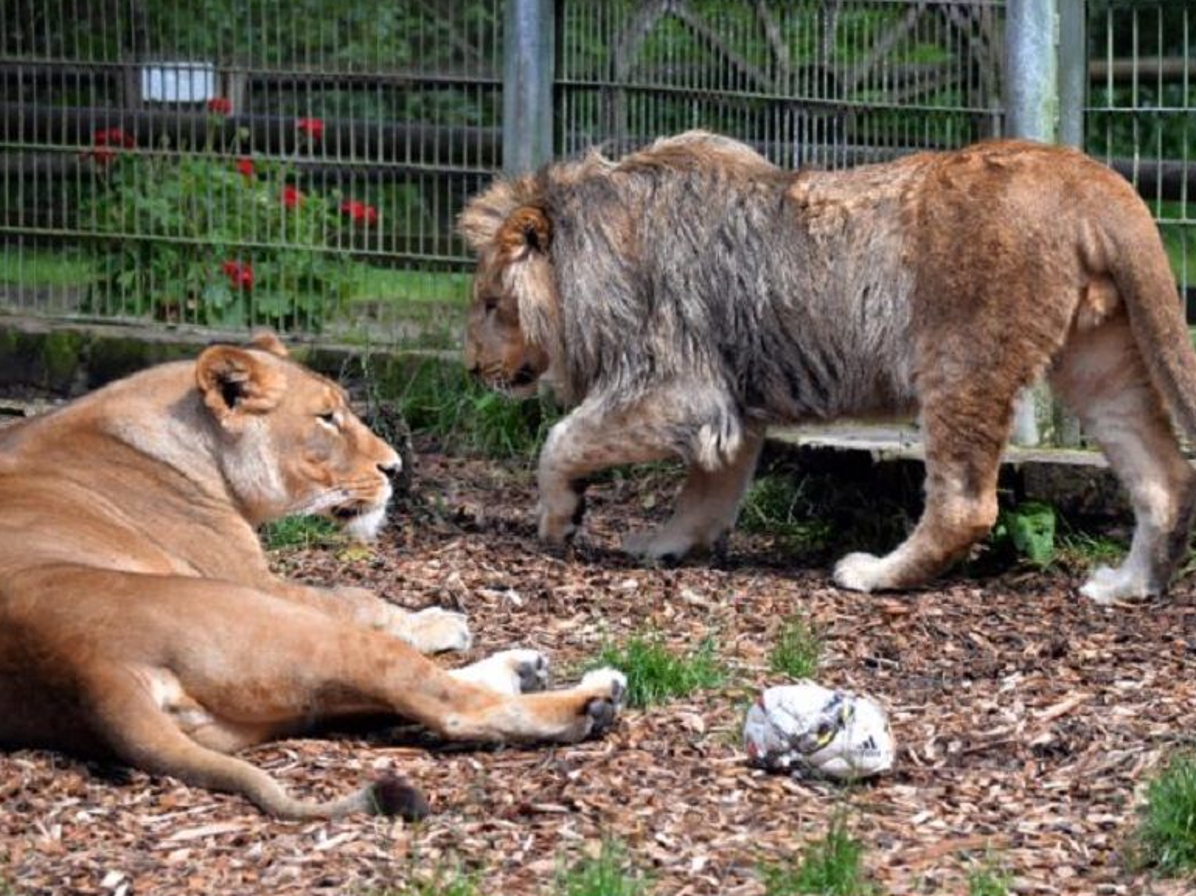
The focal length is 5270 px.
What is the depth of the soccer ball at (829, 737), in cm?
1112.5
